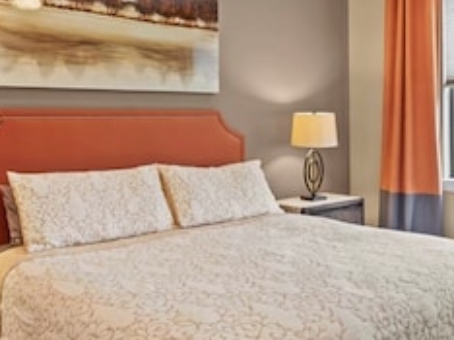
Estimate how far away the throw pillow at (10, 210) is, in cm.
271.7
